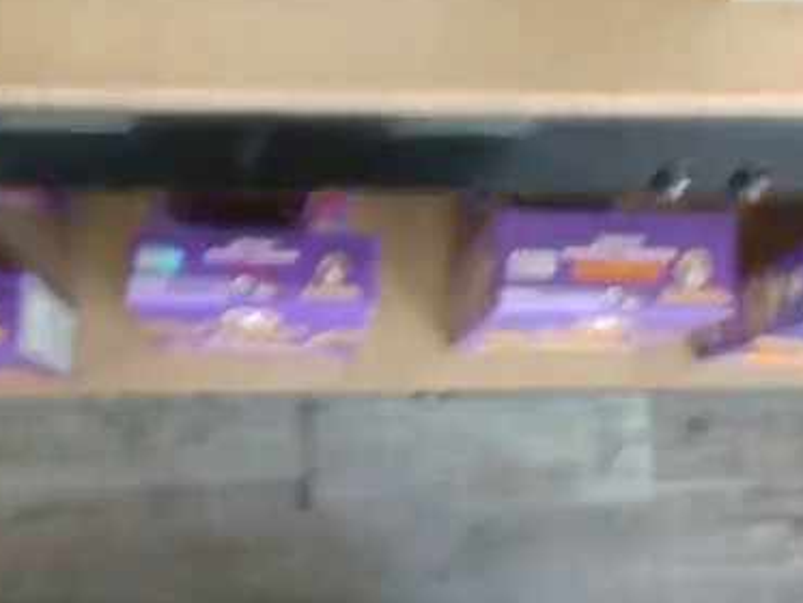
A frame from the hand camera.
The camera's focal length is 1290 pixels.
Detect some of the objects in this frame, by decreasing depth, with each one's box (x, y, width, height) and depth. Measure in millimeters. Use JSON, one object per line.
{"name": "purple box", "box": [452, 207, 286, 144], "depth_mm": 735}
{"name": "purple box", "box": [127, 220, 252, 140], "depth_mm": 721}

